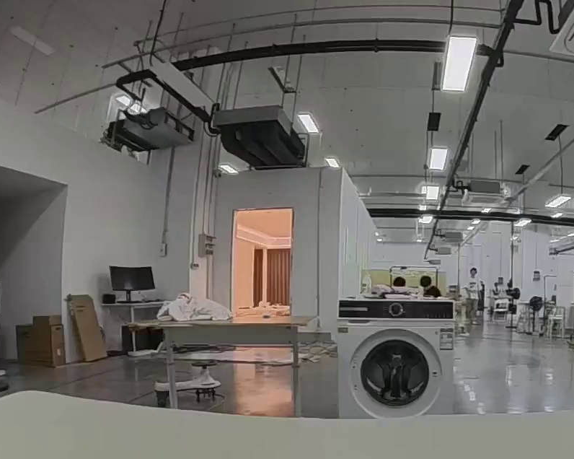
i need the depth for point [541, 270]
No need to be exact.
About 272 in
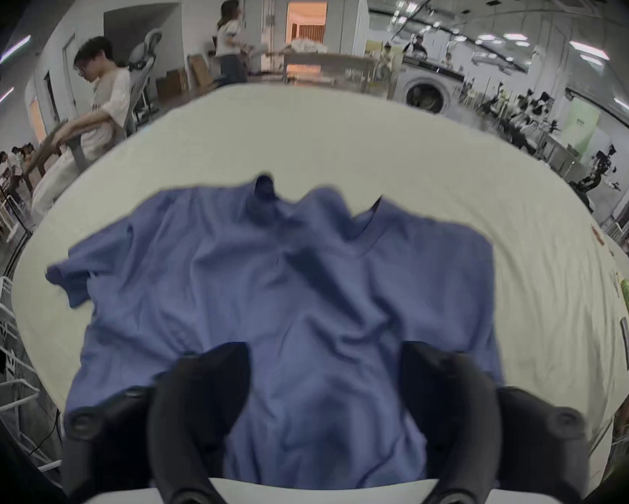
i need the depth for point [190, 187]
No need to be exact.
About 11 in
